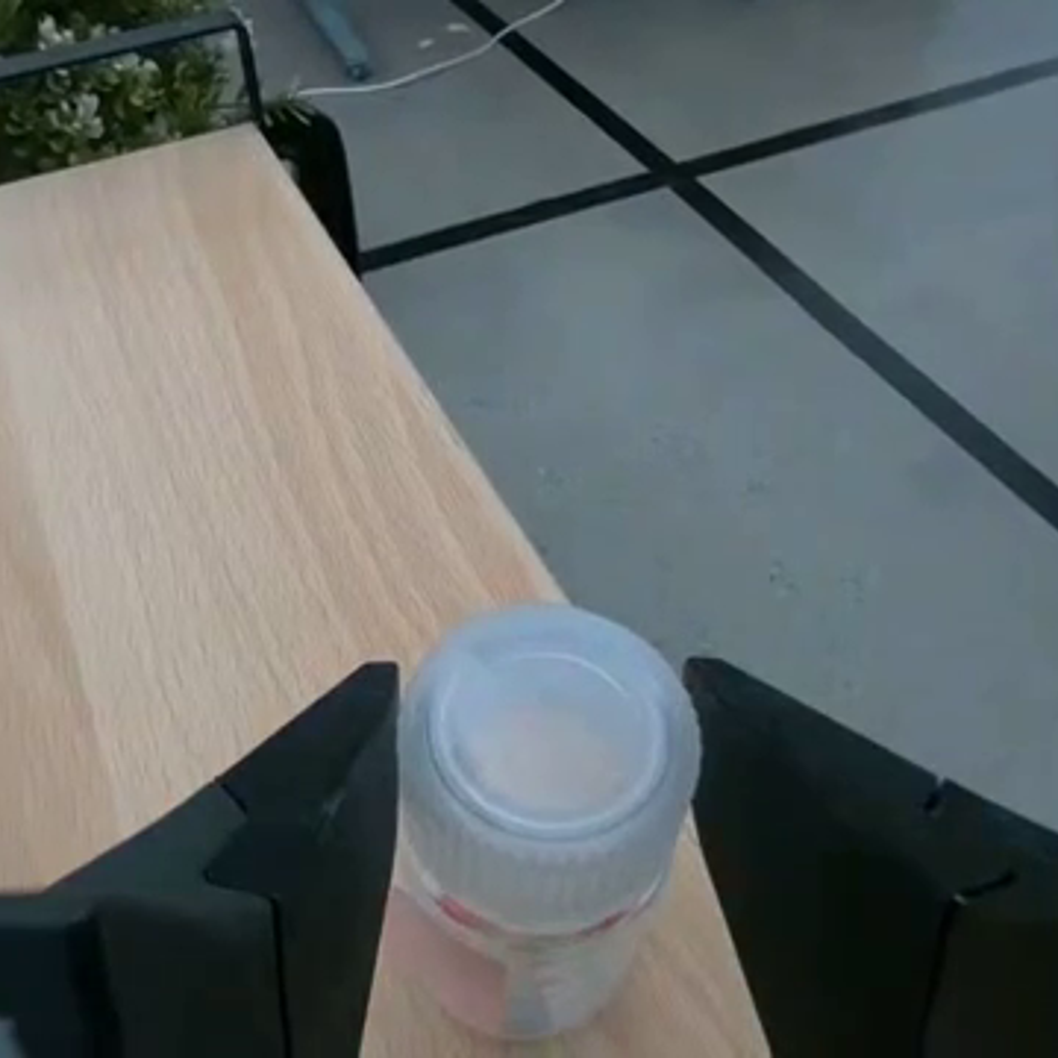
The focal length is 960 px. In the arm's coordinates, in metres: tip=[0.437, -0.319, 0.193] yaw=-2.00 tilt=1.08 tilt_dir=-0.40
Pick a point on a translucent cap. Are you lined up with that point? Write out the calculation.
Translucent cap: at (548, 718)
Spot straight below the gripper: (536, 696)
Error right in the image ≈ 0.001 m
Error up in the image ≈ -0.005 m
Image right, in the arm's axes = (cos(yaw), sin(yaw)) = (cos(-2.00), sin(-2.00)) = (-0.416, -0.909)
Image up, in the arm's axes = (-sin(yaw), cos(yaw)) = (0.909, -0.416)
Move = error right × image right + error up × image up = 0.001 × (-0.416, -0.909) + (-0.005) × (0.909, -0.416) = (-0.005, 0.001) m
Target = tip + move = (0.437, -0.319) + (-0.005, 0.001) = (0.432, -0.318) m
Distance to move = √((-0.005)² + 0.001²) = 0.005 m
Lined up (within 0.02 m)? 0.005 < 0.02, so yes
